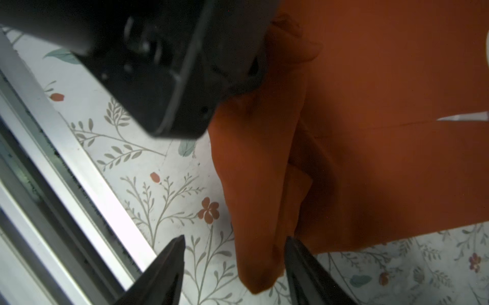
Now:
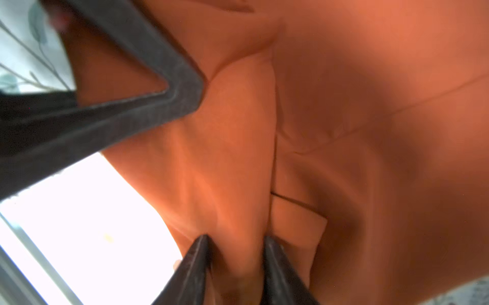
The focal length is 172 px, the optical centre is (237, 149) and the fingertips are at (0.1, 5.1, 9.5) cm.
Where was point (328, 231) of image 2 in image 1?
[313, 187]
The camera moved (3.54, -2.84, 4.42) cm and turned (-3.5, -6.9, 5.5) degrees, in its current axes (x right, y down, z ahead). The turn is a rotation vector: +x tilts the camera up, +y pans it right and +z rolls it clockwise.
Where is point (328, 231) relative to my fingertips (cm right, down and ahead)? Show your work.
Same point in image 1: (313, 187)
Lens distortion: small
Corrected for the turn = (313, 187) rotated by (3.5, 6.9, -5.5) degrees = (341, 169)
Shift in y = 169 − 231 = -62 px
Pixels from centre = 169 − 149 = 20 px
Depth = (focal length × move down − pixels from centre × move ahead) ÷ shift = (172 × (-2.84) − 20 × 4.42) ÷ (-62) = (-488.48 − 88.4) ÷ (-62) = -576.88 ÷ (-62) = 9.3 cm
Right of the camera ≈ 4.9 cm
Down from the camera ≈ 4.1 cm
Offset = (right, down, depth) − fingertips = (4.9, 4.1, 9.3) − (0.1, 5.1, 9.5) = (4.8, -1.0, -0.2) cm
Would the fingertips close on that exact spot? maybe
